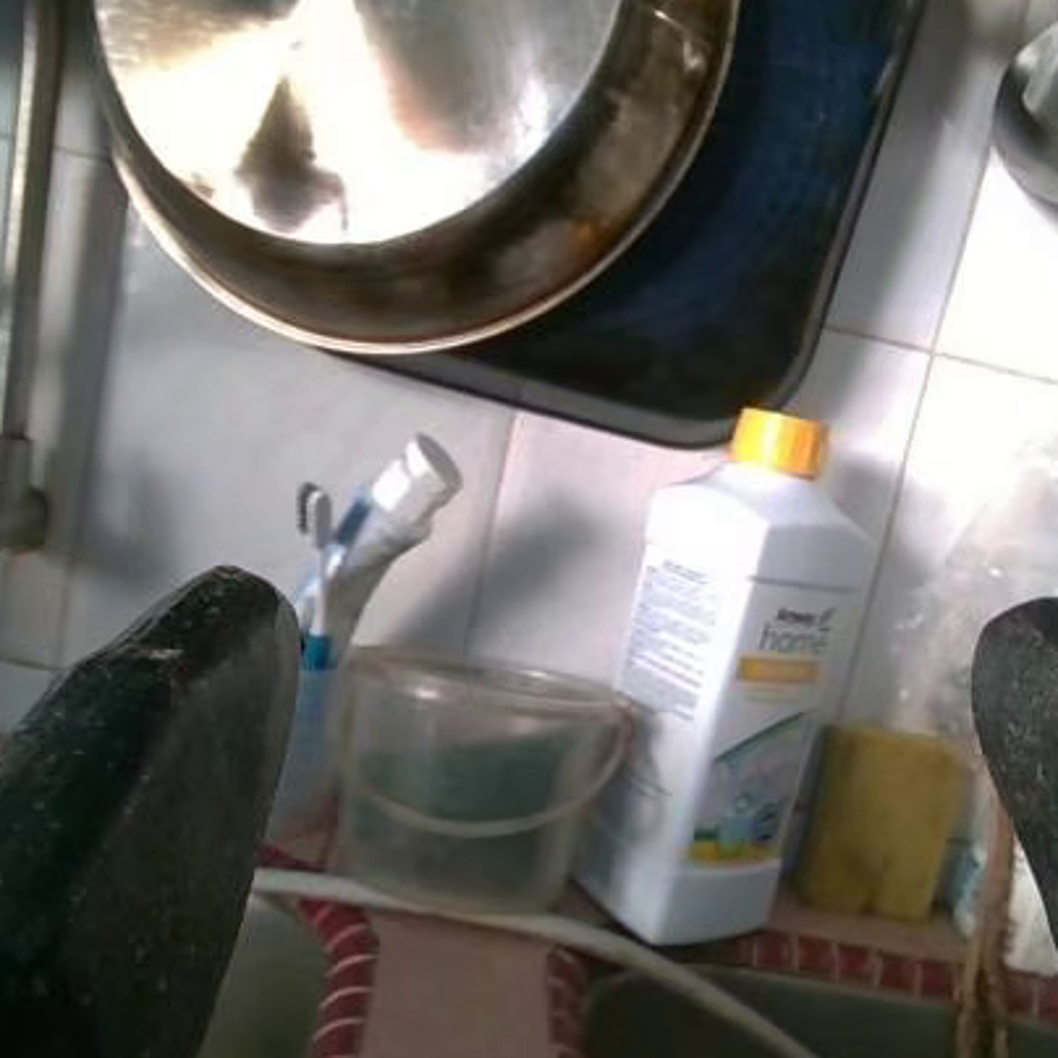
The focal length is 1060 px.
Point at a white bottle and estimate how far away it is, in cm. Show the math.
Position in the image: (752, 572)
Opposite edges: (680, 941), (784, 418)
Size in the image = √((784 − 680)² + (941 − 418)²) = 533 px
True size ≈ 22.4 cm
Distance = focal length × true size / size in the image = 1060 × 22.4 / 533 = 44.5 cm
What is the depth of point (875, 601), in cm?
52.9
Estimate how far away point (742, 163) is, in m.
0.437
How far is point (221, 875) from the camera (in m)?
0.081
